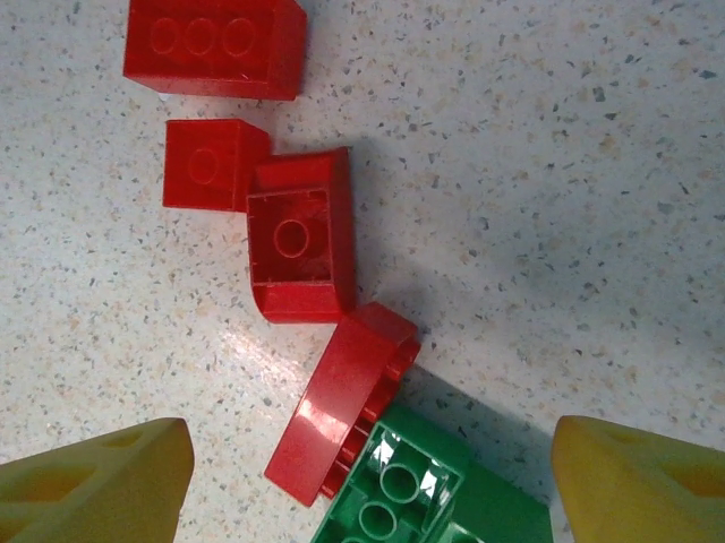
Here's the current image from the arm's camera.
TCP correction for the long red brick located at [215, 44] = 53 mm left, 77 mm up
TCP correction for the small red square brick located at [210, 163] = 56 mm left, 39 mm up
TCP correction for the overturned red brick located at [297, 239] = 25 mm left, 16 mm up
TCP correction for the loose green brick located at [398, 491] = 9 mm right, 52 mm down
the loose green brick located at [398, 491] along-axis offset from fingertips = 28 mm
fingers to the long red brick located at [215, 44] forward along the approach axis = 104 mm
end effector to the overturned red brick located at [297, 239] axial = 74 mm
